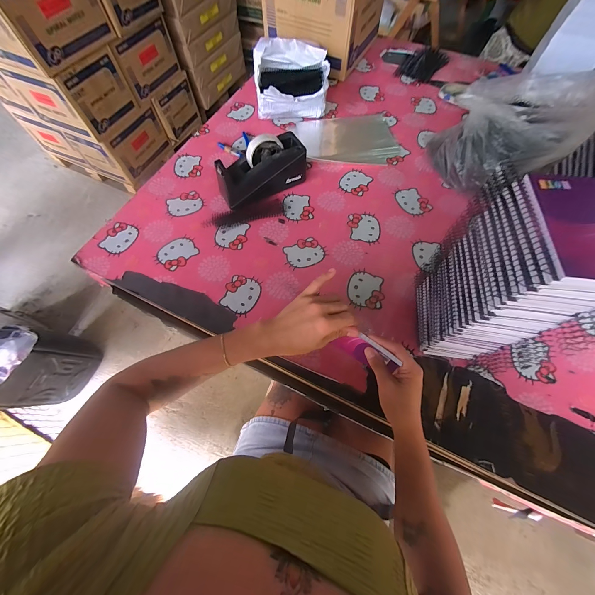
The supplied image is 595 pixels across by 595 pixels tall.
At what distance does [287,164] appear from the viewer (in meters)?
0.599

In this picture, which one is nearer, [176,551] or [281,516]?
[176,551]

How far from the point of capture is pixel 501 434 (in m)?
0.434

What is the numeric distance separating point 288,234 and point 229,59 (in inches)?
97.20

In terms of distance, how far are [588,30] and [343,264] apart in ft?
2.703

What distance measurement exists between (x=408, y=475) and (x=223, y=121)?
3.094 feet

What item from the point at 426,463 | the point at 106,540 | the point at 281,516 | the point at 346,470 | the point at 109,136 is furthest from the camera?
the point at 109,136

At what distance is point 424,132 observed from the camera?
2.468 feet

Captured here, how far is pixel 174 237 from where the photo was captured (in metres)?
0.595

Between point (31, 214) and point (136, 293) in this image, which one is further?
point (31, 214)

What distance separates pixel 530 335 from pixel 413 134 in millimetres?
654

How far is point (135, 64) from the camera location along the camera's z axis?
1.521 m

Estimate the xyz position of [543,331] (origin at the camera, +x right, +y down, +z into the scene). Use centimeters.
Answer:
(30.4, 4.2, 32.5)

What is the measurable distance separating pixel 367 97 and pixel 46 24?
56.93 inches

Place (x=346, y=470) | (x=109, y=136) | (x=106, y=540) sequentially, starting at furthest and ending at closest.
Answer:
(x=109, y=136) > (x=346, y=470) > (x=106, y=540)

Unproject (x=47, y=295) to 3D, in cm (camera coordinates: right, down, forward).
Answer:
(-145.2, -1.3, 152.9)

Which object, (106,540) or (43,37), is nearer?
(106,540)

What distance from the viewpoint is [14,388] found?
3.295 ft

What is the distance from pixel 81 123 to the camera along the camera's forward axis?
1.418 m

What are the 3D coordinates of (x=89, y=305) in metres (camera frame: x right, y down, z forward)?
(-1.167, 0.045, 1.478)

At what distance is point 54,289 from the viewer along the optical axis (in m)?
1.561

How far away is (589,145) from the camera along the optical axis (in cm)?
41.9

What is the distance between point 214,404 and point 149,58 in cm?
203.9
